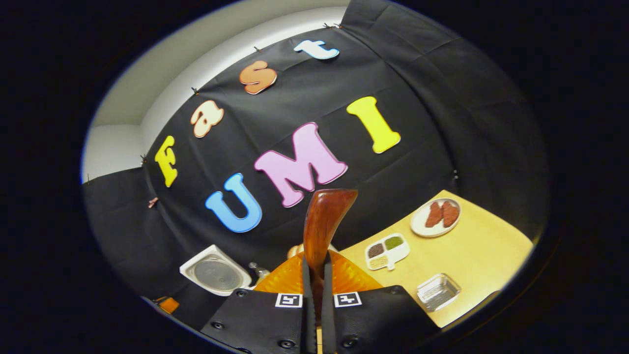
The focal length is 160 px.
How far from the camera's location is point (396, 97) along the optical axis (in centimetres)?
64.4

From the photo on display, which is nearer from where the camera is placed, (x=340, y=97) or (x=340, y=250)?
(x=340, y=97)

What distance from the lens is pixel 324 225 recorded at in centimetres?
10.2

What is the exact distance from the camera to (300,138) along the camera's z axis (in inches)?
27.40

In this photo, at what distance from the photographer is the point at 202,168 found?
2.370 feet

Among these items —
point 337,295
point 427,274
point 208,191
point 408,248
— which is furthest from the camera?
point 208,191

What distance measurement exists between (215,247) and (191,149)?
0.658 m

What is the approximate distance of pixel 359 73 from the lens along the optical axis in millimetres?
634

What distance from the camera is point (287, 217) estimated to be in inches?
29.95

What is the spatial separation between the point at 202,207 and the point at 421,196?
4.054ft

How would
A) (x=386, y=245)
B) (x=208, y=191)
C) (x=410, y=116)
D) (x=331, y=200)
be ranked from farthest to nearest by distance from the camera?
1. (x=208, y=191)
2. (x=410, y=116)
3. (x=386, y=245)
4. (x=331, y=200)

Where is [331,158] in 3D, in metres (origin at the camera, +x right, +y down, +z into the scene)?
(0.078, -0.117, 0.703)

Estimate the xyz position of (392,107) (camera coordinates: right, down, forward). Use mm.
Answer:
(402, -425, 654)

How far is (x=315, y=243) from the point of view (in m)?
0.104

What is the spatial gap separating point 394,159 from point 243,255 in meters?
1.040

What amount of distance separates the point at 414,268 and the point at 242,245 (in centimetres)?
86.7

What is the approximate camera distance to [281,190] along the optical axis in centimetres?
73.7

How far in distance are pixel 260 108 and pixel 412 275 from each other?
0.995m

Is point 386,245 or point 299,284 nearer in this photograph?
point 299,284

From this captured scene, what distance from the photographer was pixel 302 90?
26.16 inches

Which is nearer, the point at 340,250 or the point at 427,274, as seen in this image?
the point at 427,274

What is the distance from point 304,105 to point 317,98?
79mm

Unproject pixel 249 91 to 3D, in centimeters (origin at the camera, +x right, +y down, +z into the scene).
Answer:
(-35.8, -55.7, 67.5)
